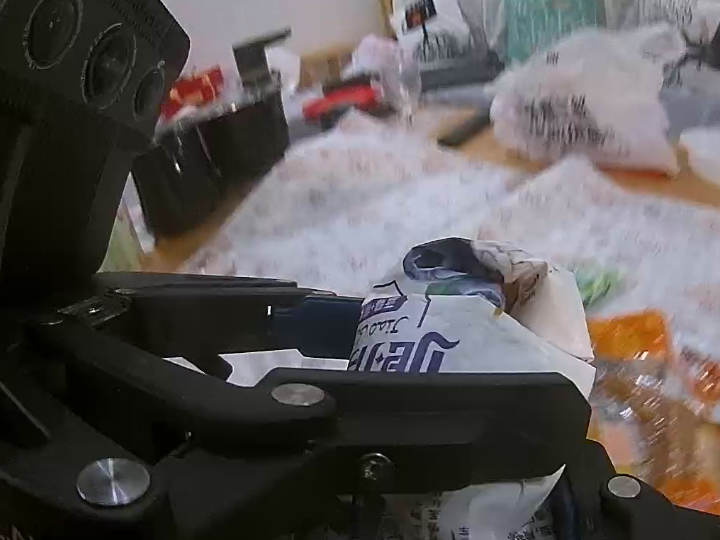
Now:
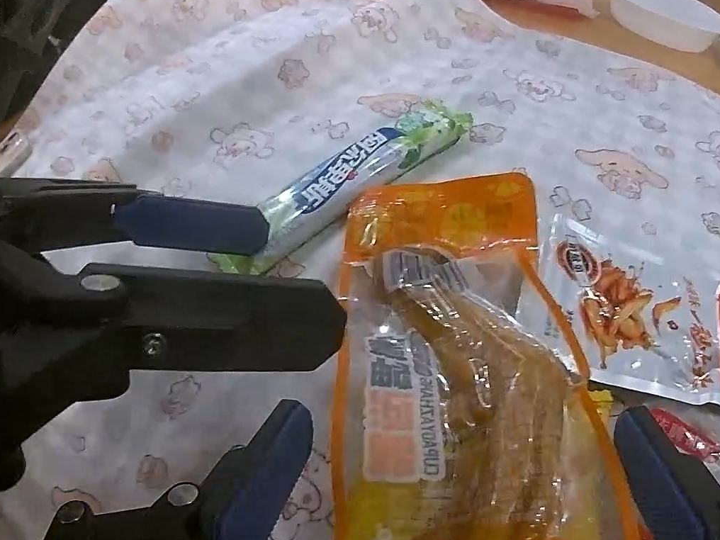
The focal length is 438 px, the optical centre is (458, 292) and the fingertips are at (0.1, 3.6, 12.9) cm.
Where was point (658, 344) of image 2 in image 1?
out of view
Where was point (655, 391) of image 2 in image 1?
out of view
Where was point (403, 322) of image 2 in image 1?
[609, 393]
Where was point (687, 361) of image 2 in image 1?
out of view
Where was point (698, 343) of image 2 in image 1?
out of view
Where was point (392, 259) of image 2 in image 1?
[593, 363]
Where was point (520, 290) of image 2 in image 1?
[665, 375]
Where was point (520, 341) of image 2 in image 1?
[670, 399]
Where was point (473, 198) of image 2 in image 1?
[631, 327]
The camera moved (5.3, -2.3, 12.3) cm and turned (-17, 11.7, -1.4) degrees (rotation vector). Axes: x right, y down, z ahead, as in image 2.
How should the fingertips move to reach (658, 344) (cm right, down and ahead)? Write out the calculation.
Same point in image 1: out of view, so can't triangulate
Depth: about 15.0 cm
Right of the camera: about 7.4 cm
Down from the camera: about 1.9 cm
From the fingertips = (right, down, depth) - fingertips = (7.4, 1.9, 15.0) - (0.1, 3.6, 12.9) = (7.3, -1.7, 2.1) cm
Would the fingertips close on that exact spot? no
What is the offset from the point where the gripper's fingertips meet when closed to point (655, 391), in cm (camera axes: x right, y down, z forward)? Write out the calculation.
Same point in image 1: out of view, so can't triangulate
Depth: about 14.0 cm
Right of the camera: about 6.9 cm
Down from the camera: about 3.5 cm
From the fingertips = (right, down, depth) - fingertips = (6.9, 3.5, 14.0) - (0.1, 3.6, 12.9) = (6.8, -0.1, 1.1) cm
Would the fingertips close on that exact spot? no
